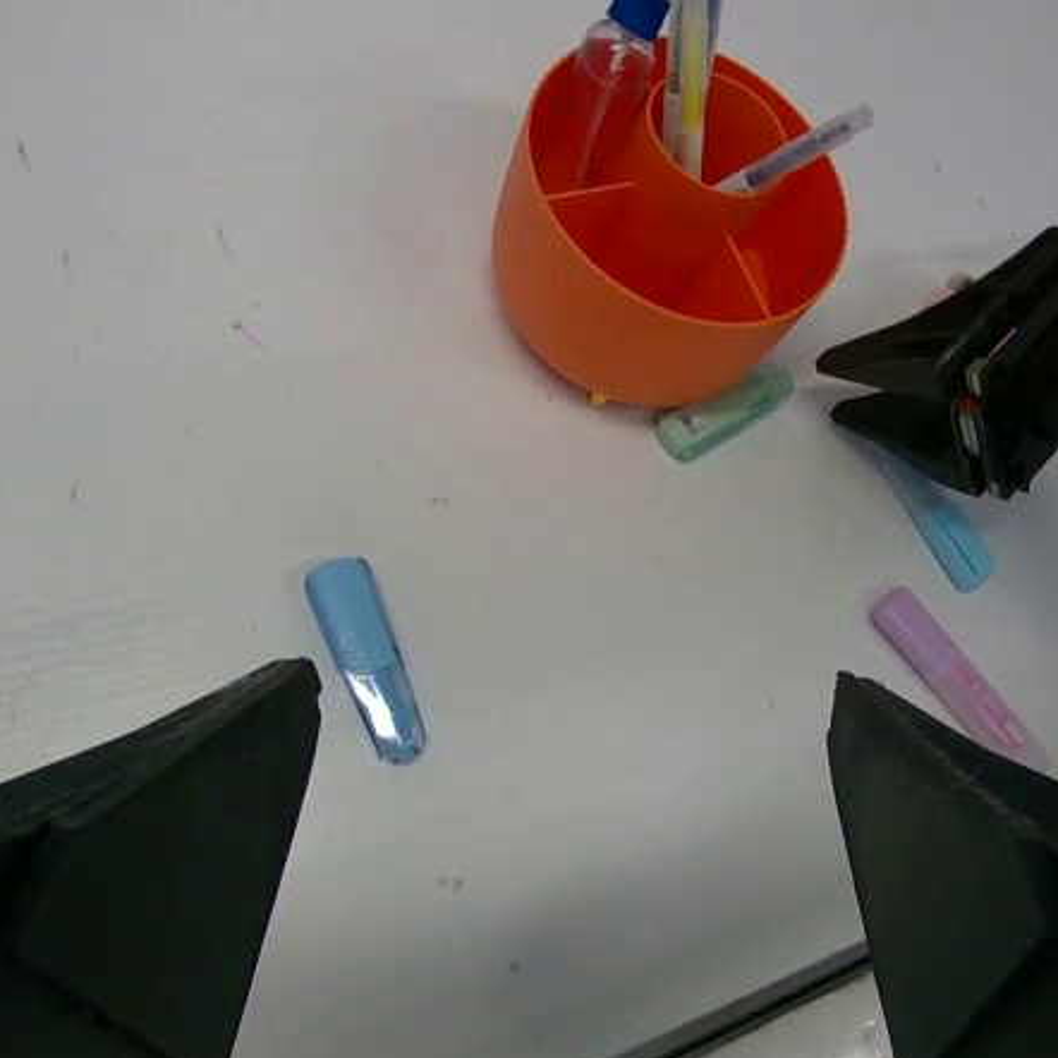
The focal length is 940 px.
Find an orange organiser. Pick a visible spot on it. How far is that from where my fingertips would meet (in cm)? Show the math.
Where the fingertips would meet: pixel (567, 688), depth ≈ 14.9 cm
Orange organiser: pixel (649, 329), depth ≈ 38.0 cm
Forward = object depth - fingertip depth = 38.0 - 14.9 = 23.1 cm
Right of the fingertips ≈ 2.4 cm
Down from the fingertips ≈ -11.9 cm
Total distance = √(forward² + right² + down²) = √(23.1² + 2.4² + (-11.9)²) = 26.1 cm
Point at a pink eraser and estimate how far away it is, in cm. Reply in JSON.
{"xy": [901, 616], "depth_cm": 45.9}
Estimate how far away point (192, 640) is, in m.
0.361
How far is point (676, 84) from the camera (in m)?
0.354
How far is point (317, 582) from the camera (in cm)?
37.3
